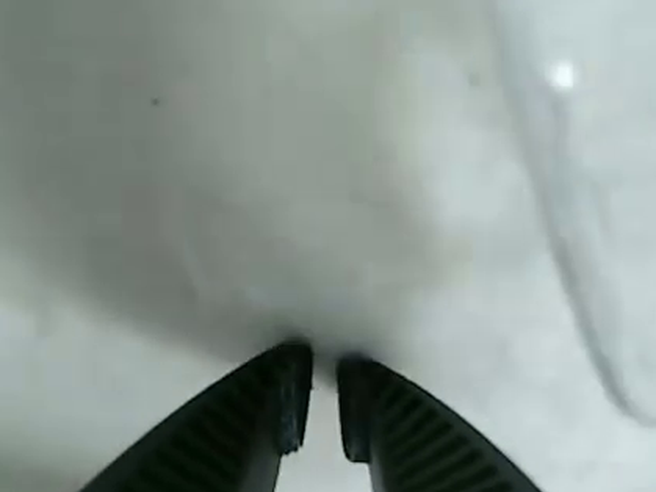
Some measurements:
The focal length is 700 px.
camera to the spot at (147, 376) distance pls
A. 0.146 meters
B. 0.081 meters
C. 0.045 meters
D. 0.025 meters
A
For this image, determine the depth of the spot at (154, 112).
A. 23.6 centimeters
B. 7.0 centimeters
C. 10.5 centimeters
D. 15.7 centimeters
C
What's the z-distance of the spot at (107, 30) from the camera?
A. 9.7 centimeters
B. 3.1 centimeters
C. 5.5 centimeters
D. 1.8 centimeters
A
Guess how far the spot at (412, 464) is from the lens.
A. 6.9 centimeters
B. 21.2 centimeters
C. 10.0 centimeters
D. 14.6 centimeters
C
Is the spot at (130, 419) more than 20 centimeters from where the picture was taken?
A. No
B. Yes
A
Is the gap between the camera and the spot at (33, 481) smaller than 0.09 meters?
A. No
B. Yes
A
